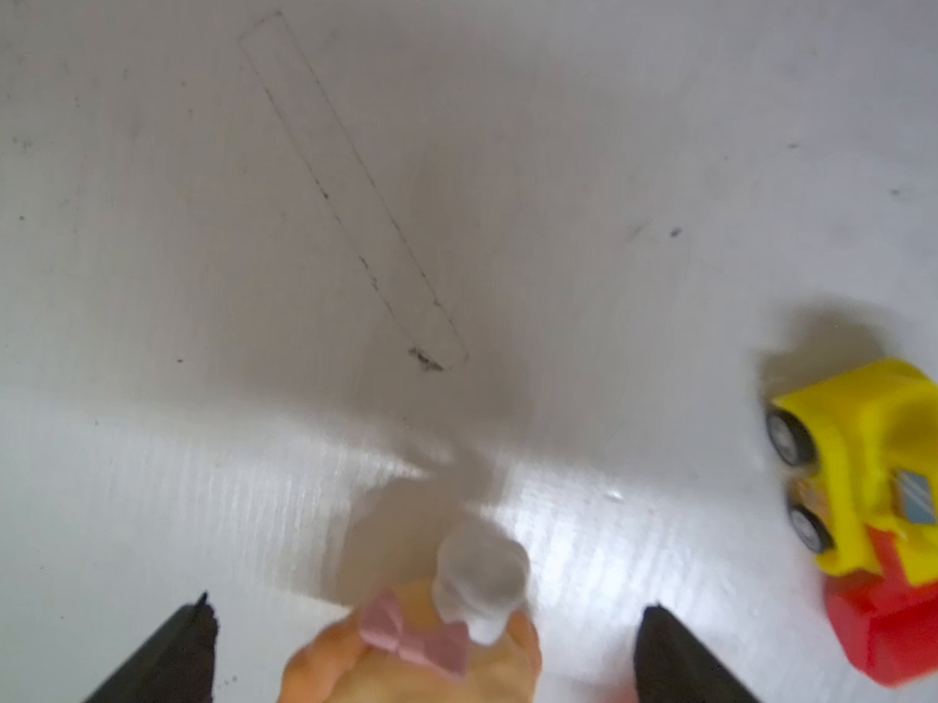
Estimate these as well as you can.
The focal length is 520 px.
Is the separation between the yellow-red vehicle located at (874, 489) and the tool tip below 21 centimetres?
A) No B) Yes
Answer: B
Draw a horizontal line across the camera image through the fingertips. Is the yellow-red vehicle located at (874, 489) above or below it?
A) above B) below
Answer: A
